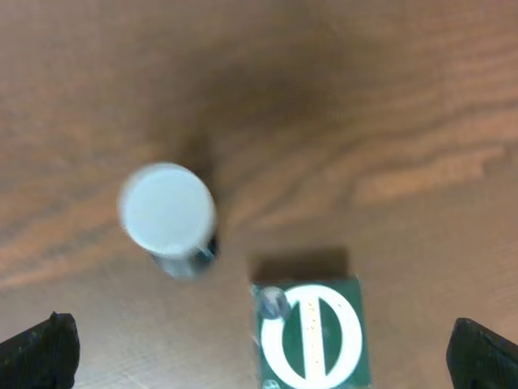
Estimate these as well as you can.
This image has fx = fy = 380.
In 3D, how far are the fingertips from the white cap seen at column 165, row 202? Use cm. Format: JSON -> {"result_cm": 5.7}
